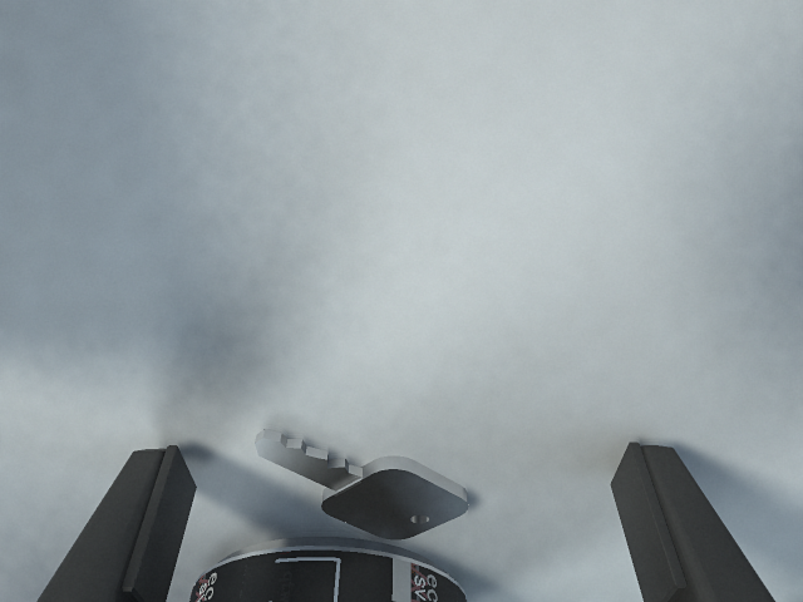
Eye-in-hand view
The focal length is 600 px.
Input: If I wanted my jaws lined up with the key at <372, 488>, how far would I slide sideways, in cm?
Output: 0.6 centimetres left.
